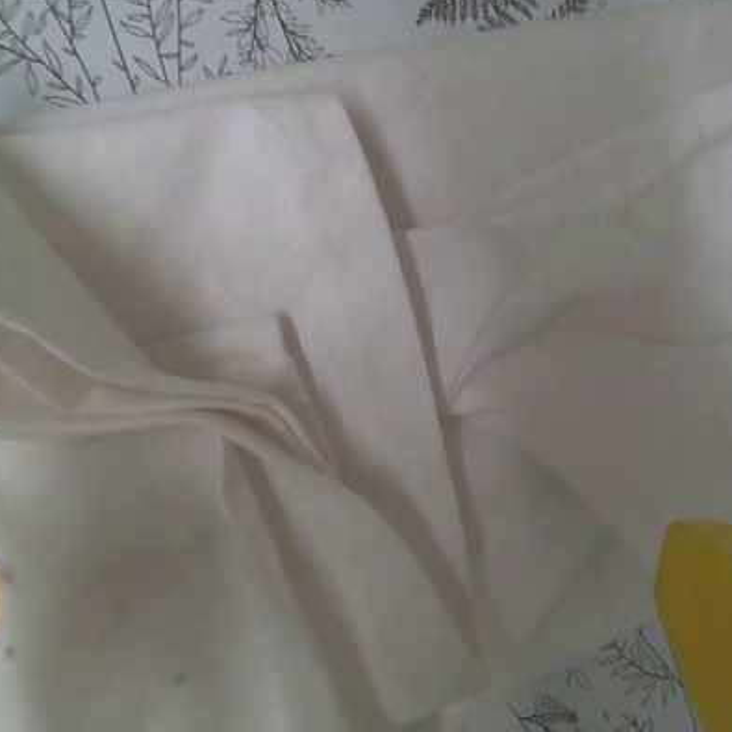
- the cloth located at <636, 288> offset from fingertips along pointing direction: 148 millimeters
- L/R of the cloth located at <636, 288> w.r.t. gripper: right
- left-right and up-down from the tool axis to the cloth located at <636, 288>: right 106 millimeters / down 31 millimeters
